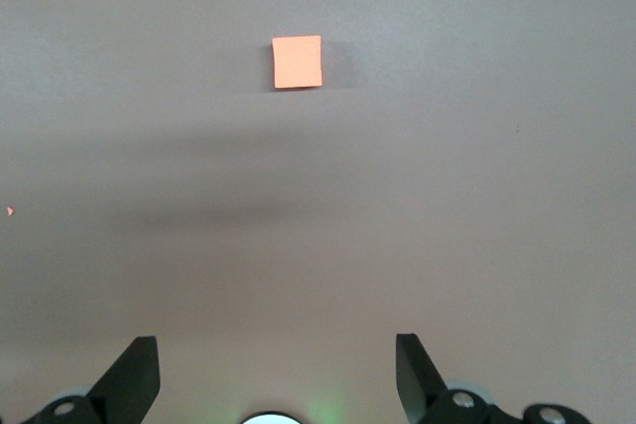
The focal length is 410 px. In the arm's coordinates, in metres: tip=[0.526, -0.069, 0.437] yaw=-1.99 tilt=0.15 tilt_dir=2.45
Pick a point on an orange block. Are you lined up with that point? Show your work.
Orange block: pixel (297, 63)
Spot straight below the gripper: (305, 156)
Error right in the image ≈ -0.008 m
Error up in the image ≈ 0.127 m
Image right, in the arm's axes = (cos(yaw), sin(yaw)) = (cos(-1.99), sin(-1.99)) = (-0.407, -0.913)
Image up, in the arm's axes = (-sin(yaw), cos(yaw)) = (0.913, -0.407)
Move = error right · image right + error up · image up = -0.008 · (-0.407, -0.913) + 0.127 · (0.913, -0.407) = (0.119, -0.044) m
Goal = tip + move = (0.526, -0.069) + (0.119, -0.044) = (0.645, -0.113) m
Distance to move = √(0.119² + (-0.044)²) = 0.127 m
Lined up (within 0.02 m)? 0.127 ≥ 0.02, so no
